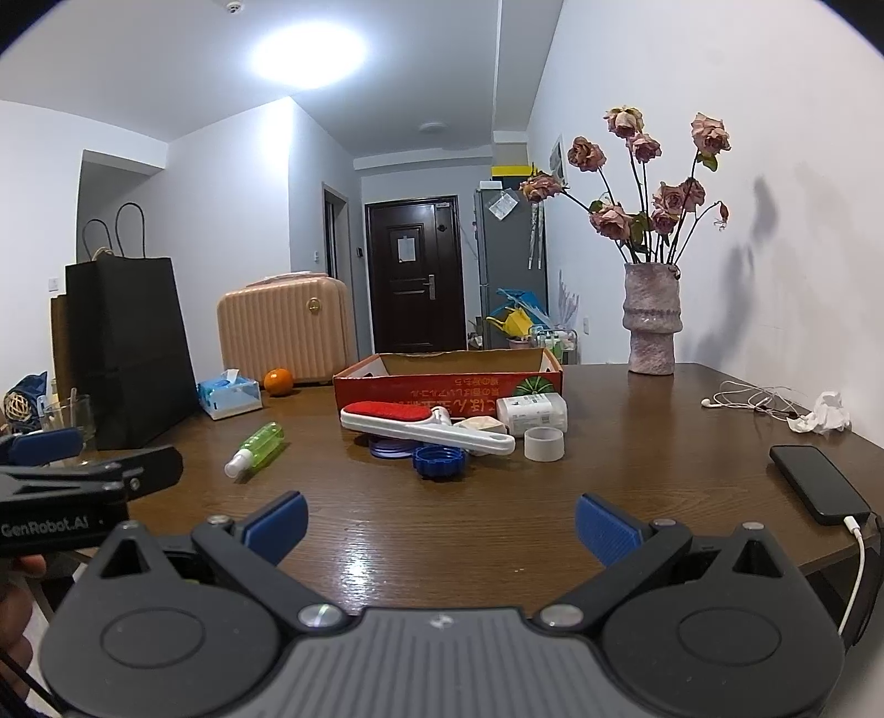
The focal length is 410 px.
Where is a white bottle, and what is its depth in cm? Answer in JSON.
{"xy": [532, 415], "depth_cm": 48.6}
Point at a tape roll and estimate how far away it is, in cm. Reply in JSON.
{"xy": [545, 443], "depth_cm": 42.5}
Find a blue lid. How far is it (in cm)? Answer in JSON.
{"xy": [440, 460], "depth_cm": 41.4}
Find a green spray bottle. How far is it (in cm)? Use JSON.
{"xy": [256, 448], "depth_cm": 45.0}
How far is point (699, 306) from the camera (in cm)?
88.6
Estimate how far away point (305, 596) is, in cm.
6.1
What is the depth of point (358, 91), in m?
2.652
